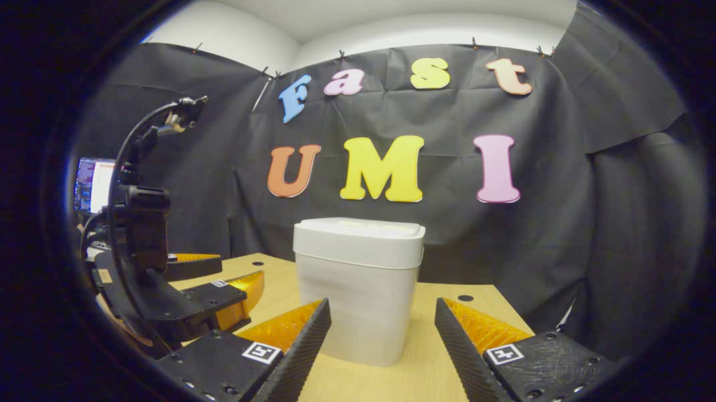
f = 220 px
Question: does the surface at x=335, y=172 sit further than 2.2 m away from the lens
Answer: Nope.

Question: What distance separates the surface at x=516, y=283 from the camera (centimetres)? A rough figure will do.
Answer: 58 cm.

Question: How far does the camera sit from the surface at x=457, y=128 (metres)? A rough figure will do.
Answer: 0.75 m.

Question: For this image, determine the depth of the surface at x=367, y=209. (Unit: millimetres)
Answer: 870 mm.

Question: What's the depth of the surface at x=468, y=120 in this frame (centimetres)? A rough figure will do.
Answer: 73 cm.

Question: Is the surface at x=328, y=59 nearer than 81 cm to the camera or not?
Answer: Nope.

